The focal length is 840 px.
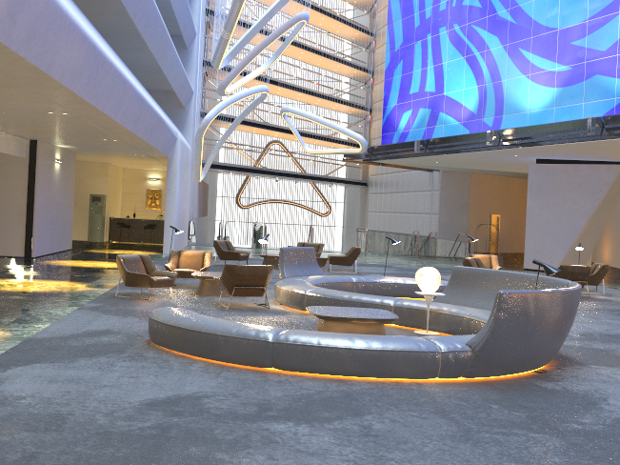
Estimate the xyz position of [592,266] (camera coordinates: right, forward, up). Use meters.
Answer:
(7.42, 22.91, -0.88)

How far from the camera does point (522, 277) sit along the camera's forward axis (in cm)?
1240

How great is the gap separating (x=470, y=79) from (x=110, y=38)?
47.3 ft

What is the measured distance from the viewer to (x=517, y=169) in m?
36.9

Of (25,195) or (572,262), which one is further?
(572,262)

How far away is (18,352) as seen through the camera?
919 cm

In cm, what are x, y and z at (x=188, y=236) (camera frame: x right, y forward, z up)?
(-541, 3720, -19)

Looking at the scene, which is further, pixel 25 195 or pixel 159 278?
pixel 25 195

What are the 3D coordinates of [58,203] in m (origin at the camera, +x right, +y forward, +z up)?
(-8.16, 26.88, 0.94)

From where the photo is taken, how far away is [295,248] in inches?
680

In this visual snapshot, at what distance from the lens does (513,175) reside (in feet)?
153

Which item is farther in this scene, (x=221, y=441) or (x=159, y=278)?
(x=159, y=278)

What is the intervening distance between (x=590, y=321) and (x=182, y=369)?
30.4 feet

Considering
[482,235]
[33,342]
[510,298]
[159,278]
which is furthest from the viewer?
[482,235]

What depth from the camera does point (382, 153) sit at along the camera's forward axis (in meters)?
37.4

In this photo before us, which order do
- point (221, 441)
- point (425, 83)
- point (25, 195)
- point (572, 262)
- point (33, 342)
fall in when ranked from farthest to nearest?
point (425, 83) > point (572, 262) > point (25, 195) > point (33, 342) > point (221, 441)

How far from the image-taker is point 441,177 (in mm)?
44701

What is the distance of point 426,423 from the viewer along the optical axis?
23.5 ft

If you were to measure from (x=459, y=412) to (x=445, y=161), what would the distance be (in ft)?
97.5

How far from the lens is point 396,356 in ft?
28.9

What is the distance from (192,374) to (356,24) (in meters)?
50.1

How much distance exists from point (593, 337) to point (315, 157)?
130ft

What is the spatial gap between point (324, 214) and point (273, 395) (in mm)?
51554
